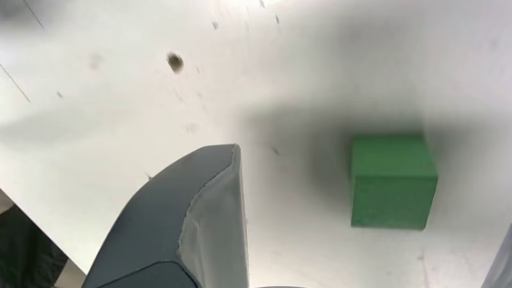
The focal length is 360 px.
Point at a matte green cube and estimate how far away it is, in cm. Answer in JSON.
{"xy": [394, 173], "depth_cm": 18.2}
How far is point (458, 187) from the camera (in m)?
0.220
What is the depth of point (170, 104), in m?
0.228
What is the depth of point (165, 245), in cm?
7.9
